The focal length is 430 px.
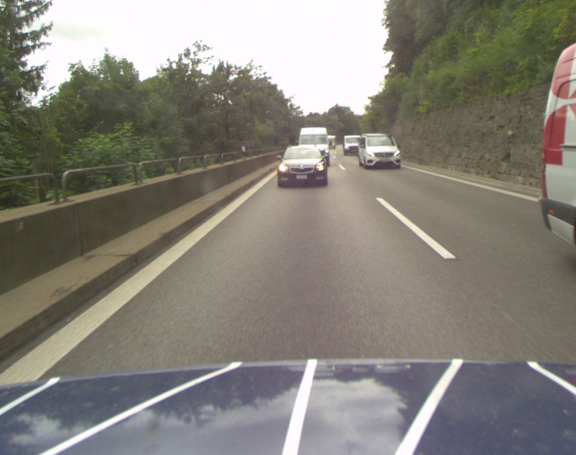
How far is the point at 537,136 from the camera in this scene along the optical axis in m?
4.91

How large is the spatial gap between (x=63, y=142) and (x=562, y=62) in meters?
19.4

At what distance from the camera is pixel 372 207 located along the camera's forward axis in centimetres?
1065

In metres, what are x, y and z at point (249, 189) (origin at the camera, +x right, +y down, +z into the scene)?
(-1.34, -1.39, 15.37)

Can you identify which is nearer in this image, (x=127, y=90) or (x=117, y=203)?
(x=117, y=203)

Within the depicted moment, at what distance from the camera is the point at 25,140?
682 inches

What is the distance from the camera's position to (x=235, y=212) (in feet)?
34.9

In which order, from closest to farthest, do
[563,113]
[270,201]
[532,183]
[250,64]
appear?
[563,113] → [532,183] → [270,201] → [250,64]

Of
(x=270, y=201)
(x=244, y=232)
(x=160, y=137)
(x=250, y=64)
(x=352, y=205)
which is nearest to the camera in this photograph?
(x=244, y=232)

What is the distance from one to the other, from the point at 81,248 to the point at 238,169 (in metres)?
11.8

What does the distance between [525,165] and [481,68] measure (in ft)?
50.7

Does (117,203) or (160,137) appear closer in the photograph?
(117,203)

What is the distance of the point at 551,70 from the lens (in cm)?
463

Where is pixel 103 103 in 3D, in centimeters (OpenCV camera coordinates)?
(-960, -649, 2213)

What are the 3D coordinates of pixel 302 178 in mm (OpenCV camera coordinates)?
(508, -1661, 14441)

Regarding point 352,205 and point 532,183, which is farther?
point 352,205

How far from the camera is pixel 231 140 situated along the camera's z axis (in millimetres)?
35826

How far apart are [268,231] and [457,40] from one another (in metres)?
28.9

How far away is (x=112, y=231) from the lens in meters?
6.79

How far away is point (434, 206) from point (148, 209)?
6.45 meters

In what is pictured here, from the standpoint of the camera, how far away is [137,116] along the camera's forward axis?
70.2 ft

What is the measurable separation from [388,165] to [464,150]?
779 centimetres

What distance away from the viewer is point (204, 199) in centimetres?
1196
